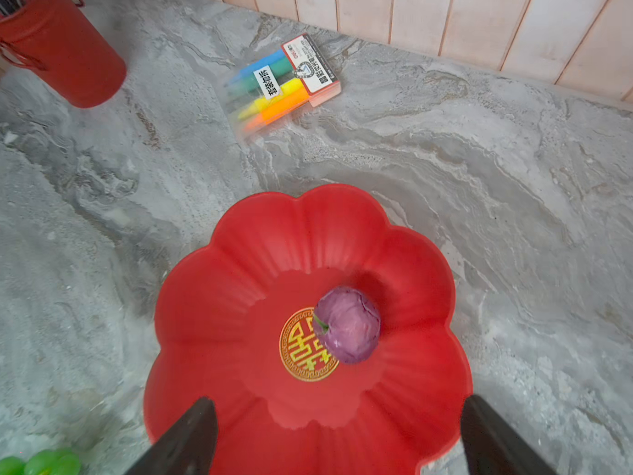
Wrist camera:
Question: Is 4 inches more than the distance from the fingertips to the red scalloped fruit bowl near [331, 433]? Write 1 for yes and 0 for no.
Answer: 0

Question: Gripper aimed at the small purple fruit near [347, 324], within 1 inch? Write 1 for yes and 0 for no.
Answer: 0

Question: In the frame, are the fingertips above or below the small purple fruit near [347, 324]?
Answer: In the frame, the fingertips are below the small purple fruit near [347, 324].

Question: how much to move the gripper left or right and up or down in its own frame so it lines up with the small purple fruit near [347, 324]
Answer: To line the gripper up with the small purple fruit near [347, 324] in its own frame, it should move 3 millimetres to the right and 73 millimetres down.

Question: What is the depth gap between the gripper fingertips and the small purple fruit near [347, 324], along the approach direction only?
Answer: It's 123 millimetres.

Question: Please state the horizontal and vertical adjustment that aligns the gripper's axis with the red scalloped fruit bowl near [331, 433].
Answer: Shift 9 millimetres to the left and 164 millimetres down.

